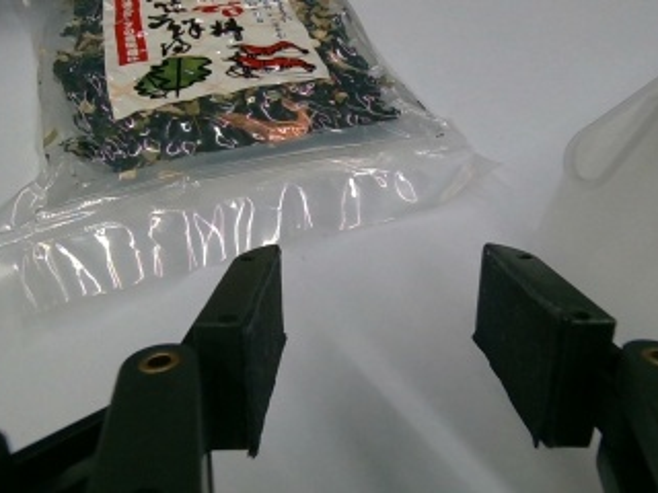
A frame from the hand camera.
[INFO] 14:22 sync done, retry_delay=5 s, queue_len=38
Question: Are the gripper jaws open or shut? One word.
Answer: Open

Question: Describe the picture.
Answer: Two black gripper jaws reach over a white surface toward a clear packet of dark dried flakes with a printed label, and something translucent sits at the right edge.

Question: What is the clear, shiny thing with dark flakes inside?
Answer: a plastic bag

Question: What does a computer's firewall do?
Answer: It filters network traffic to block unwanted connections.

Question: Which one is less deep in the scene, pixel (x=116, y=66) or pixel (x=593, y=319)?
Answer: Pixel (x=593, y=319).

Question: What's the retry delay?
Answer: The retry delay is 5 s.

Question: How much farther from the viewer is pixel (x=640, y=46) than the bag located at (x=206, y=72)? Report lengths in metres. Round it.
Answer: 0.05 m.

